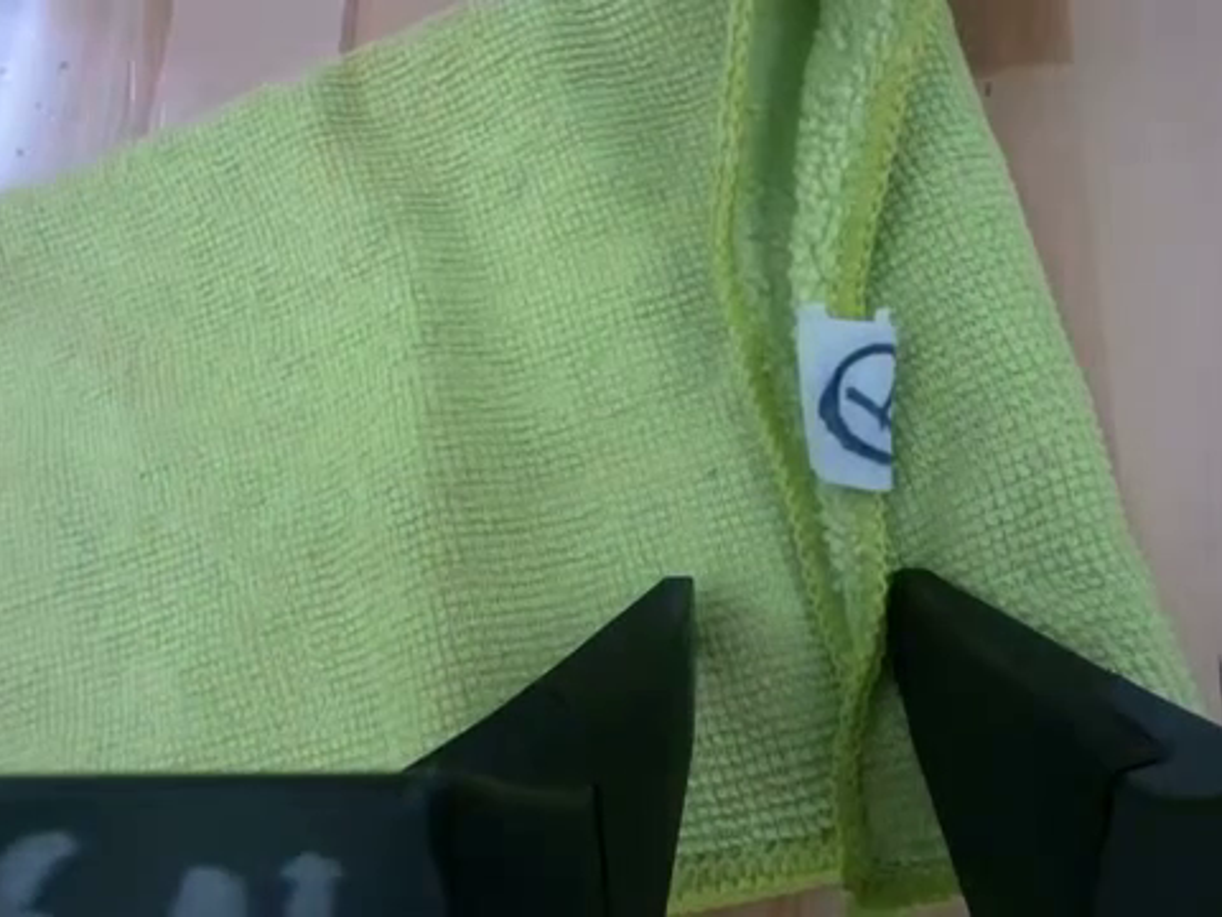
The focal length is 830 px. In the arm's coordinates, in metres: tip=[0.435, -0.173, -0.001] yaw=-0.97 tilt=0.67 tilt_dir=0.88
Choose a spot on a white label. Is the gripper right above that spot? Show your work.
White label: pixel (854, 403)
Spot straight below the gripper: (791, 611)
Gap right in the image ≈ 0.010 m
Gap up in the image ≈ 0.023 m
Image right, in the arm's axes = (cos(yaw), sin(yaw)) = (cos(-0.97), sin(-0.97)) = (0.565, -0.825)
Image up, in the arm's axes = (-sin(yaw), cos(yaw)) = (0.825, 0.565)
Move = gap right × image right + gap up × image up = 0.010 × (0.565, -0.825) + 0.023 × (0.825, 0.565) = (0.025, 0.005) m
New position = tip + move = (0.435, -0.173) + (0.025, 0.005) = (0.460, -0.168) m
Length of the move = √(0.025² + 0.005²) = 0.025 m
Lined up (within 0.02 m)? 0.025 ≥ 0.02, so no
